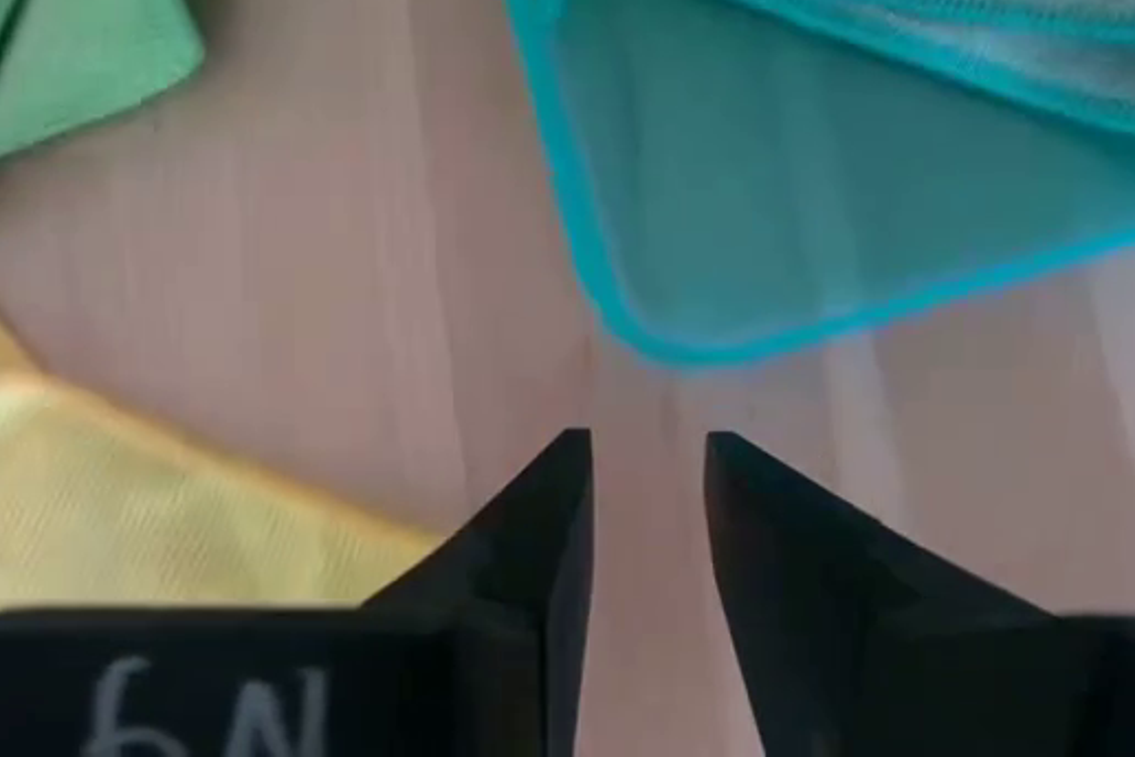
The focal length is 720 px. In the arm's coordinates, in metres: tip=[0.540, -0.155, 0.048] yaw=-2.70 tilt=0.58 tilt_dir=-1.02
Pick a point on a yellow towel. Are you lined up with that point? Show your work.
Yellow towel: at (47, 505)
Going straight down, the gripper lands at: (637, 494)
Error right in the picture ≈ -0.134 m
Error up in the picture ≈ -0.003 m
Picture right, in the arm's axes = (cos(yaw), sin(yaw)) = (cos(-2.70), sin(-2.70)) = (-0.904, -0.427)
Picture up, in the arm's axes = (-sin(yaw), cos(yaw)) = (0.427, -0.904)
Move = error right × picture right + error up × picture up = -0.134 × (-0.904, -0.427) + (-0.003) × (0.427, -0.904) = (0.120, 0.060) m
New position = tip + move = (0.540, -0.155) + (0.120, 0.060) = (0.660, -0.095) m
Length of the move = √(0.120² + 0.060²) = 0.134 m
Lined up (within 0.02 m)? 0.134 ≥ 0.02, so no
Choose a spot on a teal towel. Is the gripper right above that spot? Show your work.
Teal towel: at (16, 49)
Going straight down, the gripper lands at: (637, 494)
Error right in the picture ≈ -0.146 m
Error up in the picture ≈ 0.102 m
Picture right, in the arm's axes = (cos(yaw), sin(yaw)) = (cos(-2.70), sin(-2.70)) = (-0.904, -0.427)
Picture up, in the arm's axes = (-sin(yaw), cos(yaw)) = (0.427, -0.904)
Move = error right × picture right + error up × picture up = -0.146 × (-0.904, -0.427) + 0.102 × (0.427, -0.904) = (0.176, -0.030) m
New position = tip + move = (0.540, -0.155) + (0.176, -0.030) = (0.716, -0.185) m
Length of the move = √(0.176² + (-0.030)²) = 0.179 m
Lined up (within 0.02 m)? 0.179 ≥ 0.02, so no
